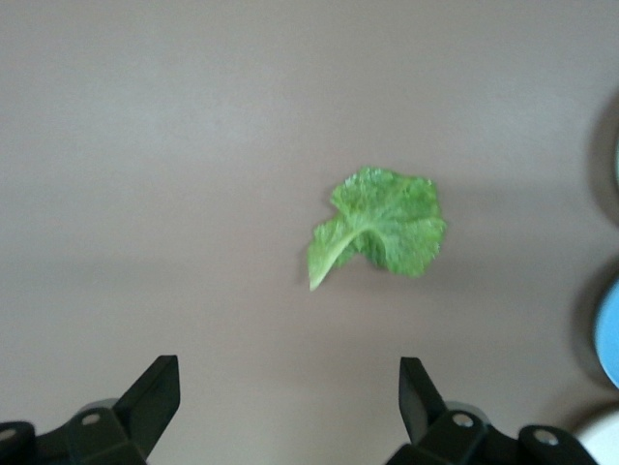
Which lies at a shorter distance from the camera: the lettuce seen at x=382, y=228 or pixel x=263, y=386? Tell me briefly. -> The closer one is the lettuce seen at x=382, y=228.
Looking at this photo, what's the depth of pixel x=79, y=300? Tell me briefly. -> Roughly 45.1 cm.
Depth of pixel x=412, y=65 from the viewer? Tell me briefly. -> 38.8 cm from the camera.
Q: distance between pixel x=412, y=65 and the lettuce seen at x=382, y=228? Tell me briefly. -> ~17.2 cm
What's the as-the-crow-flies distance from pixel x=486, y=337 to pixel x=79, y=300? Tell me briefly. -> Close to 49.6 cm.
Now find how far pixel x=532, y=371 is from pixel x=549, y=388. Tell me briefly. -> It's about 3.5 cm.
